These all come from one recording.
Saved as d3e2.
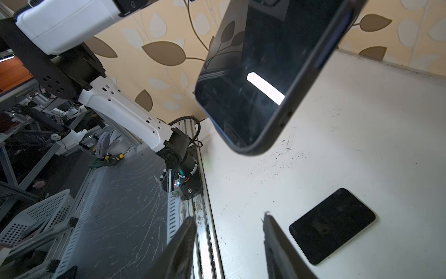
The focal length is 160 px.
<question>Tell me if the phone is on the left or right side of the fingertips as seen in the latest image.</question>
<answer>right</answer>
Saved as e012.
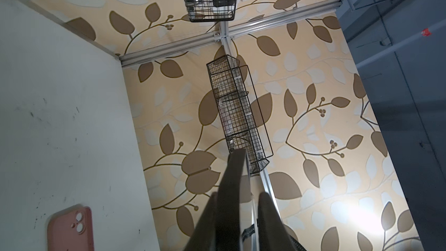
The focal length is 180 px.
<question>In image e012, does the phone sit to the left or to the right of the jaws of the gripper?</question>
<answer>left</answer>
